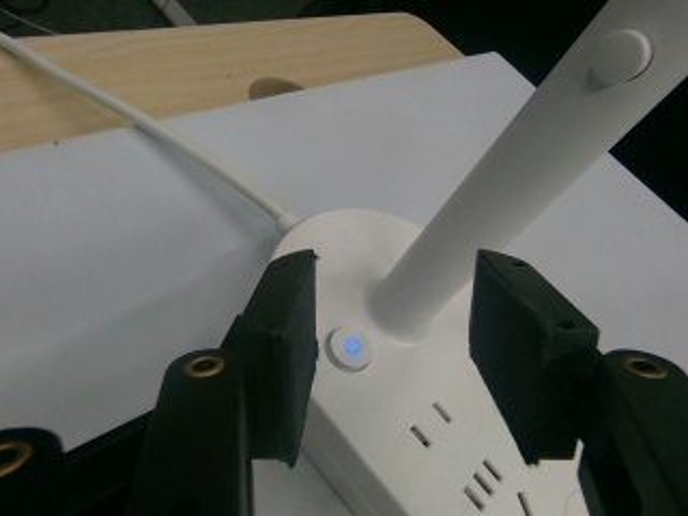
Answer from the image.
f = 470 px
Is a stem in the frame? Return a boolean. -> True
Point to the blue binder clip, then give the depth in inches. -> I can't see the blue binder clip here.
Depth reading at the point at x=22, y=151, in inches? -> The point at x=22, y=151 sits about 7.5 inches away.
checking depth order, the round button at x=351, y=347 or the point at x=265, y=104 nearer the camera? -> The round button at x=351, y=347.
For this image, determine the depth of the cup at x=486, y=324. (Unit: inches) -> I can't find the cup in this picture.
